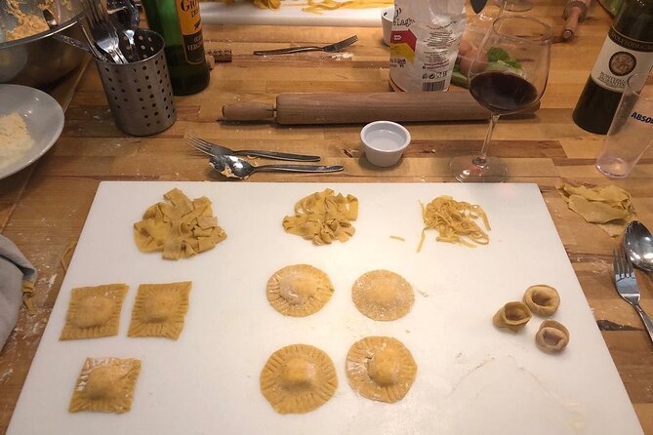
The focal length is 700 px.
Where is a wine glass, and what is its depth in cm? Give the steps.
Position in the image: (506, 84)
Edges: (472, 181), (527, 18)
Span in pixels = sqrt((527 - 472)^2 + (181 - 18)^2) = 172 px
Actual span: about 20.9 cm
Depth = focal length * actual span / span in pixels = 700 * 20.9 / 172 = 85.1 cm
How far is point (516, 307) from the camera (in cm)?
77.0
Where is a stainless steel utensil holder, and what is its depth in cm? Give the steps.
Position in the image: (140, 87)
Edges: (137, 30), (142, 135)
Span in pixels = sqrt((142 - 137)^2 + (135 - 30)^2) = 105 px
Actual span: about 14.0 cm
Depth = focal length * actual span / span in pixels = 700 * 14.0 / 105 = 93.3 cm
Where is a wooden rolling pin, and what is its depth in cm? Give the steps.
Position in the image: (360, 108)
Edges: (223, 111), (539, 105)
Span in pixels = sqrt((539 - 223)^2 + (111 - 105)^2) = 316 px
Actual span: about 44.8 cm
Depth = focal length * actual span / span in pixels = 700 * 44.8 / 316 = 99.2 cm
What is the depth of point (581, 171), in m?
0.953
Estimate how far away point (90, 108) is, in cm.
102.4
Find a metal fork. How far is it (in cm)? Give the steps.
Position in the image: (245, 152)
Edges: (186, 141), (318, 160)
Span in pixels = sqrt((318 - 186)^2 + (160 - 141)^2) = 133 px
Actual span: about 18.1 cm
Depth = focal length * actual span / span in pixels = 700 * 18.1 / 133 = 95.3 cm
